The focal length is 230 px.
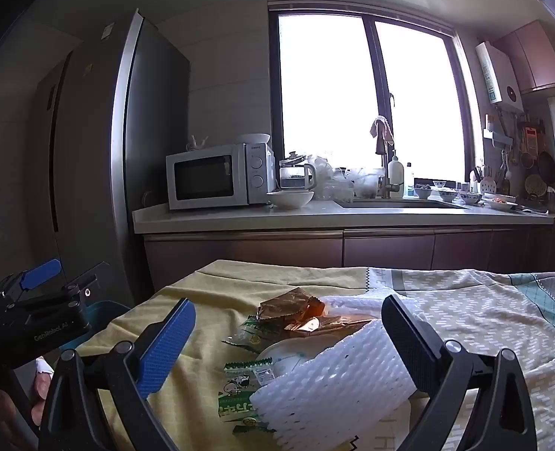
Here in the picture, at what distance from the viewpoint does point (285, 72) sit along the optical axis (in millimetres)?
1208

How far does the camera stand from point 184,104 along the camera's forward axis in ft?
3.65

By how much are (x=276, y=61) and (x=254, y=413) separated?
5.106ft

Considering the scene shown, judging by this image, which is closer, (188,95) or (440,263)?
(440,263)

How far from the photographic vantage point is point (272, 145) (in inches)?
49.41

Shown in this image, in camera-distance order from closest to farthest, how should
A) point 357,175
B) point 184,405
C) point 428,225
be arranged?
point 184,405, point 428,225, point 357,175

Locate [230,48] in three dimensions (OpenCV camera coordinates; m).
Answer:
(-0.302, -1.089, 1.079)

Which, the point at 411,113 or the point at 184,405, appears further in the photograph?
the point at 411,113

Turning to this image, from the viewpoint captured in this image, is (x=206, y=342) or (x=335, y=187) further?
(x=335, y=187)

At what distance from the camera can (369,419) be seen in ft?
0.34

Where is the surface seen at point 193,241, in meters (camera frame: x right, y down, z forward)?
(-0.279, 0.052, 0.725)

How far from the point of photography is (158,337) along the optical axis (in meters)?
0.07

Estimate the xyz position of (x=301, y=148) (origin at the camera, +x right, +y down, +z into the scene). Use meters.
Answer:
(0.137, -0.453, 1.293)

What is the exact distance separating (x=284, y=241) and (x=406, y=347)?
0.63 m

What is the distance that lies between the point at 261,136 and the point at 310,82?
0.62m

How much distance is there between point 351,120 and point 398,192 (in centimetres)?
52.1

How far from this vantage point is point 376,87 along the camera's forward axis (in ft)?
3.78

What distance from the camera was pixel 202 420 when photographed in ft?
0.45

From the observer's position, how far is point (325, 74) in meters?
1.18

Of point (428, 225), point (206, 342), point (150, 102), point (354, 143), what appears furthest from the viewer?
point (354, 143)

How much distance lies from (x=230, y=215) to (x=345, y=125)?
94.1 centimetres

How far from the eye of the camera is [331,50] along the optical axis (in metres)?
1.14

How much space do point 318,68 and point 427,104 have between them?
76.9 cm
